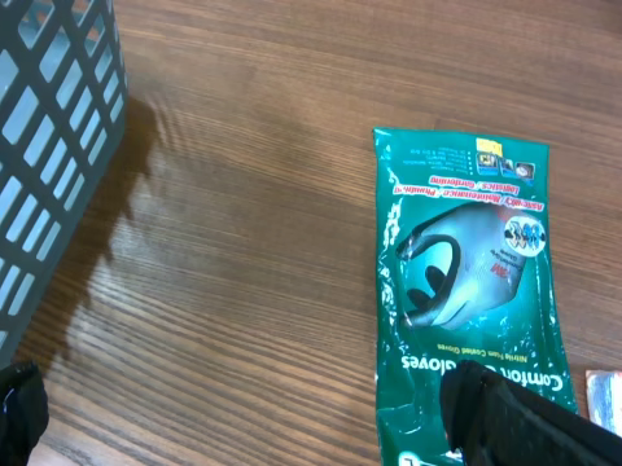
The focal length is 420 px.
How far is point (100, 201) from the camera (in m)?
0.34
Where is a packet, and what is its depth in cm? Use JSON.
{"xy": [463, 267], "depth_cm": 30.3}
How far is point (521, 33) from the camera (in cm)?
39.8
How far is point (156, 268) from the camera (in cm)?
31.7
